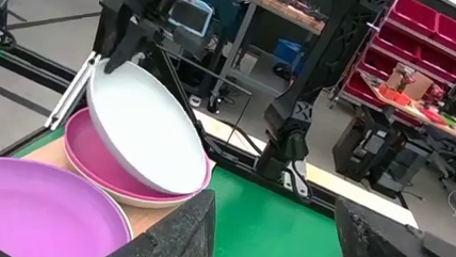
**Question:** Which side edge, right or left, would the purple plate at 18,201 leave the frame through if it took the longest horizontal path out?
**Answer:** right

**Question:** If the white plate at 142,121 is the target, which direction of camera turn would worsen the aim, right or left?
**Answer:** right

